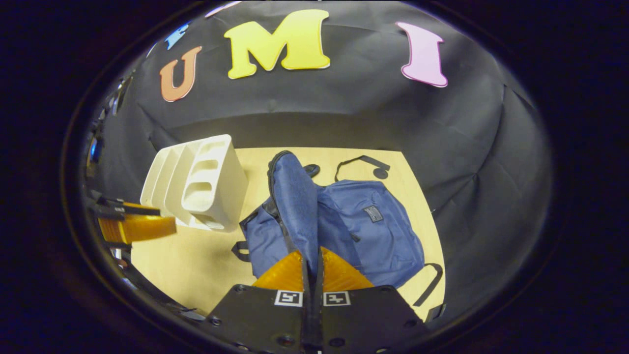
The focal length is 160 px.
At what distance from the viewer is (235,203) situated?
1.420 ft

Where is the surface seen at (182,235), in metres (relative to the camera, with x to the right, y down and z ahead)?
(-0.449, 0.170, 0.409)

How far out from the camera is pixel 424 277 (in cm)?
31.0

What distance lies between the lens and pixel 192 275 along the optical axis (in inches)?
12.85

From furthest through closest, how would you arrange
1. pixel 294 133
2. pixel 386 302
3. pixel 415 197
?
pixel 294 133, pixel 415 197, pixel 386 302

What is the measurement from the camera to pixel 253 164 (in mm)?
606

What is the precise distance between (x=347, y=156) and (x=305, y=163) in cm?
17.0

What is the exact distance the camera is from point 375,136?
571 mm

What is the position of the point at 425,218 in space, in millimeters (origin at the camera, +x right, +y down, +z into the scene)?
(382, 99, 434)

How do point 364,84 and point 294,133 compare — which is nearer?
point 364,84

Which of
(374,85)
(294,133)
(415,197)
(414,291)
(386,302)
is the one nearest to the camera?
(386,302)

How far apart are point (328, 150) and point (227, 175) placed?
417mm

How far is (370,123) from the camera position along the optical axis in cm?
51.2

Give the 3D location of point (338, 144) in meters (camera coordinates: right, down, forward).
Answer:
(0.114, -0.222, 0.636)

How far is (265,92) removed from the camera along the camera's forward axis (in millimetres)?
439

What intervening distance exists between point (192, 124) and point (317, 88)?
1.845 ft

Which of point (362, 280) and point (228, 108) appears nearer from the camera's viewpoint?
point (362, 280)

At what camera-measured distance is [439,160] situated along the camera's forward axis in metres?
0.542

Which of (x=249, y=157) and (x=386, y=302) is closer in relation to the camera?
(x=386, y=302)

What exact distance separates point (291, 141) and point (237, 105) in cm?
28.0

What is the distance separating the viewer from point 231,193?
0.413 m

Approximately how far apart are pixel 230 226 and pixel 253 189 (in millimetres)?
174

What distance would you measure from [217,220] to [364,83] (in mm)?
611
